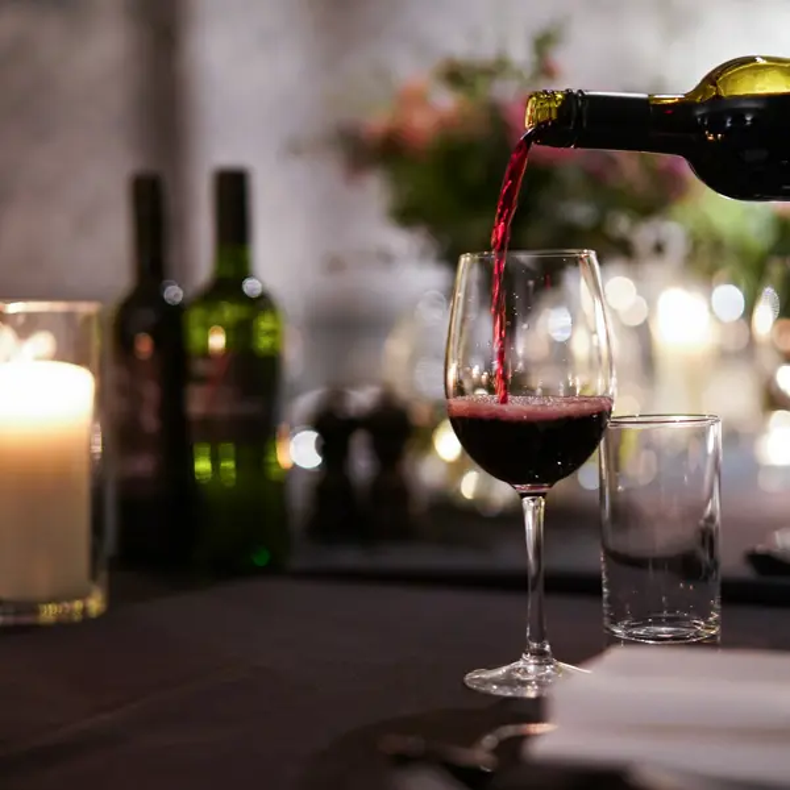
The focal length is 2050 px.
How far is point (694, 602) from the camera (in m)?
1.12
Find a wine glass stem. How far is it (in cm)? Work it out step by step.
Pixel: (535, 582)
Endpoints: (533, 495), (537, 662)
Span in the image = √((537 − 533)² + (662 − 495)²) = 167 px
Actual span ≈ 8.9 cm
Depth = focal length × actual span ÷ span in the image = 2050 × 8.9 ÷ 167 = 109.3 cm
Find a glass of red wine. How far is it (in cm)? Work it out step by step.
Pixel: (528, 400)
Endpoints: (528, 697), (532, 254)
Span in the image = √((532 − 528)² + (697 − 254)²) = 443 px
Actual span ≈ 23.5 cm
Depth = focal length × actual span ÷ span in the image = 2050 × 23.5 ÷ 443 = 108.7 cm
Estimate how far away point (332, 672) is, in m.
1.10
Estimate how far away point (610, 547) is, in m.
1.13
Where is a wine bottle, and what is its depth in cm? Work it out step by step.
Pixel: (237, 399)
Endpoints: (229, 170), (241, 573)
Span in the image = √((241 − 229)² + (573 − 170)²) = 403 px
Actual span ≈ 29.0 cm
Depth = focal length × actual span ÷ span in the image = 2050 × 29.0 ÷ 403 = 147.5 cm
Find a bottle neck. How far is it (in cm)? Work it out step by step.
Pixel: (610, 121)
Endpoints: (527, 116), (691, 127)
Span in the image = √((691 − 527)² + (127 − 116)²) = 164 px
Actual span ≈ 8.7 cm
Depth = focal length × actual span ÷ span in the image = 2050 × 8.7 ÷ 164 = 108.8 cm
